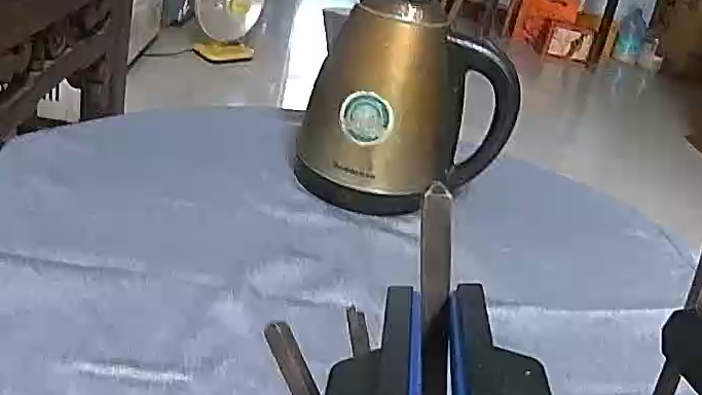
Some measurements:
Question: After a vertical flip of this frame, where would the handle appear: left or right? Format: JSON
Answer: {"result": "right"}

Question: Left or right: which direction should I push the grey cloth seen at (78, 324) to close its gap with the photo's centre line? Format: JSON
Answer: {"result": "right"}

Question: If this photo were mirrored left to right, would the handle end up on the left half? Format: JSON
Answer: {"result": "yes"}

